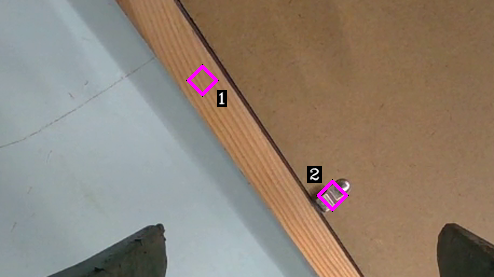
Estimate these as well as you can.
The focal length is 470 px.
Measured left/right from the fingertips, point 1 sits 1.4 inches to the left.
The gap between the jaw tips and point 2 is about 2.1 inches.
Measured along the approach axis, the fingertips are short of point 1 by 2.1 inches.
